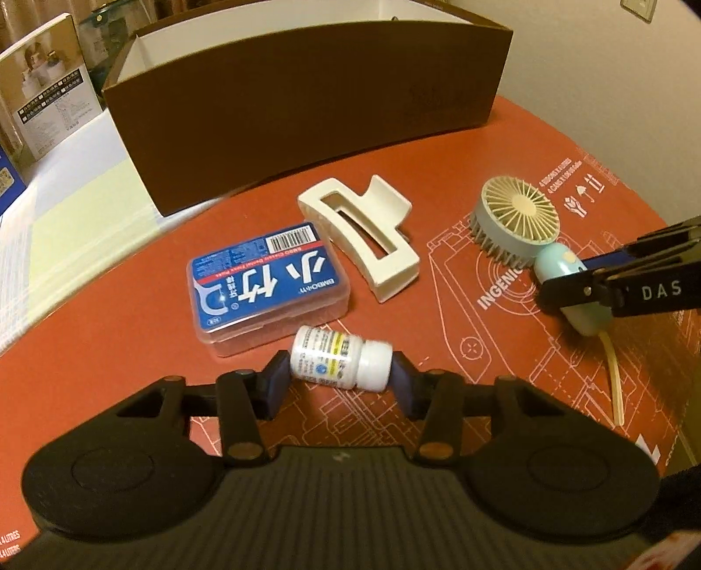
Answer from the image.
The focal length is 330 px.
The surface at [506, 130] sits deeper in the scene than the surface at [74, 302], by 12.1 centimetres.
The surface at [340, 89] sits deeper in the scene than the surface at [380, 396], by 4.6 centimetres.
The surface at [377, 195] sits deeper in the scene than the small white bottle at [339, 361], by 5.9 centimetres.
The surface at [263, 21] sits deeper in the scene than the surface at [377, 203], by 11.4 centimetres.
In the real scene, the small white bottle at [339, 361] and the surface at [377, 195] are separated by 11.0 centimetres, point to point.
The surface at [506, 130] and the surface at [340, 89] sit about 21.6 centimetres from each other.
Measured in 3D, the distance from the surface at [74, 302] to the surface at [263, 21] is 38.7 centimetres.
